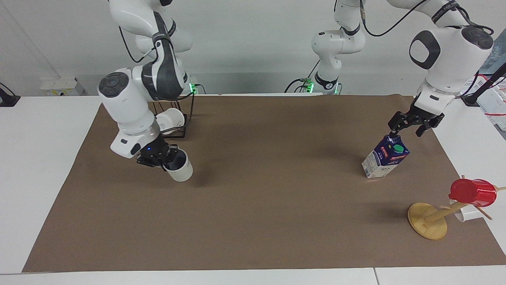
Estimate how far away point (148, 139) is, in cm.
63.7
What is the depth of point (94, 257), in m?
0.795
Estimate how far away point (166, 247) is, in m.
0.816
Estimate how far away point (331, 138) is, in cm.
109.7
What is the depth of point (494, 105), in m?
2.186
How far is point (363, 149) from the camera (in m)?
1.062
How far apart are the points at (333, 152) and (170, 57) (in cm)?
74.6
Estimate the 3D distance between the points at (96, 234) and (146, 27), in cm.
69.8
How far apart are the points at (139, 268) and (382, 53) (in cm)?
198.5
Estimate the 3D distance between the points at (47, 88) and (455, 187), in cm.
245.8
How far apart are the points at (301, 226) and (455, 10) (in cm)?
79.0
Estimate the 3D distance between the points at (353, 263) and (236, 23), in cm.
146.0
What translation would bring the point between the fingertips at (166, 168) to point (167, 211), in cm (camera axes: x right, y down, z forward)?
-2.3, 16.5, 6.9
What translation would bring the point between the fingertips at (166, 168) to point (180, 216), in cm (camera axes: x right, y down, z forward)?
3.0, 18.0, 6.1
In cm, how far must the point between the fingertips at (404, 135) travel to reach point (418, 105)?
19.9
